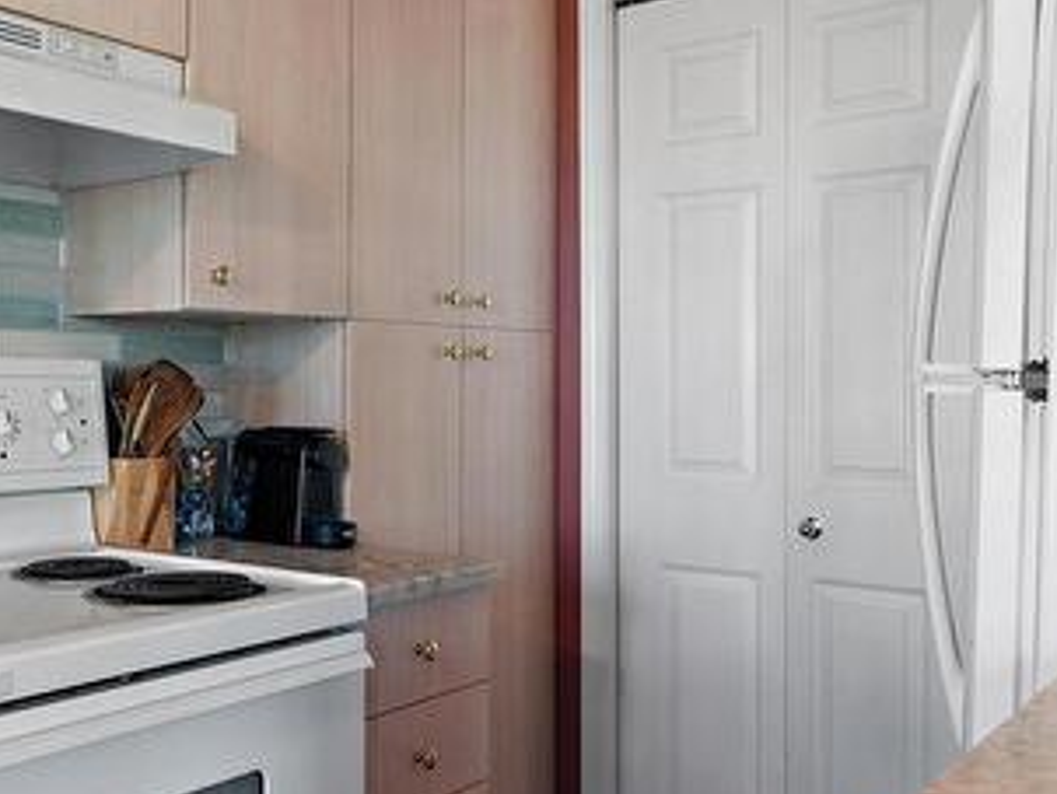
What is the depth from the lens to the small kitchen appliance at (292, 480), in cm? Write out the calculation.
Edges: (229, 526), (355, 526)
Physical size across the view ≈ 22.6 cm
Apparent size = 355 − 229 = 126 px
Focal length ≈ 1260 px
Depth = focal length × physical size ÷ apparent size = 1260 × 22.6 ÷ 126 = 226.0 cm
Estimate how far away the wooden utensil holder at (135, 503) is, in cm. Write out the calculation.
Edges: (135, 457), (135, 550)
Physical size across the view ≈ 15.7 cm
Apparent size = 550 − 457 = 93 px
Depth = focal length × physical size ÷ apparent size = 1260 × 15.7 ÷ 93 = 212.7 cm
